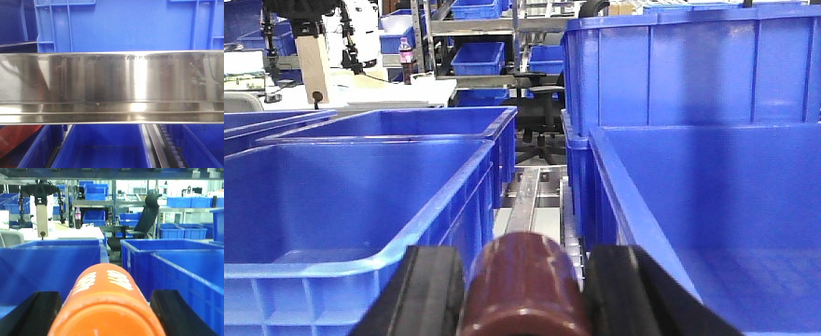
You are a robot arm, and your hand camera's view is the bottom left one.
> Between point (158, 247) and the orange cylindrical capacitor at (107, 319), which is nearer the lens?
The orange cylindrical capacitor at (107, 319)
> Is point (130, 254) nearer the camera than point (174, 274), or is it the reverse?
Point (174, 274)
> is point (9, 174) nearer to camera compared to point (94, 252)
(Y/N)
N
